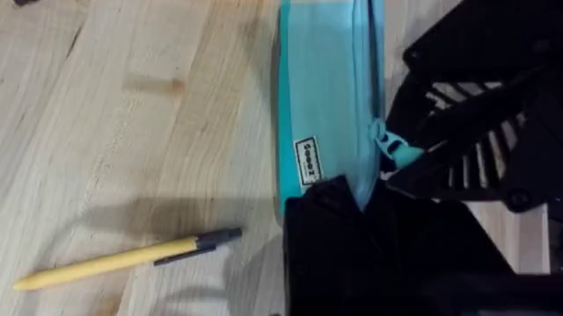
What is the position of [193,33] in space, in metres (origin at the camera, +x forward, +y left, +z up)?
(0.275, 0.073, 0.110)

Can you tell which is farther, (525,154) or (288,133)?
(288,133)

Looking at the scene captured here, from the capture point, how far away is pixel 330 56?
0.200 metres

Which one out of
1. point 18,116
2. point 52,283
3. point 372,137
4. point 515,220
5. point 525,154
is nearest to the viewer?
point 525,154

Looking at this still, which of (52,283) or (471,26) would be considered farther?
(52,283)

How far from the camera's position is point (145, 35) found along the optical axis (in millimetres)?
265

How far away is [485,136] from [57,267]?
0.258 meters

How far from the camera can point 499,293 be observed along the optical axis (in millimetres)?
101

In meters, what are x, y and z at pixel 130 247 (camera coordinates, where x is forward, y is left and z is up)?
(0.227, 0.105, -0.061)

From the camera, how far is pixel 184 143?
0.825 feet

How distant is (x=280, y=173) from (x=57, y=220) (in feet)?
0.524

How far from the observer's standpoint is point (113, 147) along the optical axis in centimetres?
24.0

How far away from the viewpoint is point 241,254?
241 mm

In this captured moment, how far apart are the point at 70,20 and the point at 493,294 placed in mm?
320

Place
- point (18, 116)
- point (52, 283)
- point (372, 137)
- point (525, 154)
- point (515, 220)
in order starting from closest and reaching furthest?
point (525, 154), point (372, 137), point (52, 283), point (18, 116), point (515, 220)

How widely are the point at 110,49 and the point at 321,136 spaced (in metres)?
0.186

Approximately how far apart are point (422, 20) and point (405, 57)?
0.227 meters

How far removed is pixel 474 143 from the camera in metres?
0.136

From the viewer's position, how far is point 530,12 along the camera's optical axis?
115mm

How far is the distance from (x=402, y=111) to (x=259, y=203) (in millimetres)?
127

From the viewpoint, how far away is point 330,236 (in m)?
0.140

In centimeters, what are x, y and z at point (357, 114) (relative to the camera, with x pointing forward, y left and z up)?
(18.3, -4.5, 2.7)

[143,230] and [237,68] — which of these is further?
[237,68]
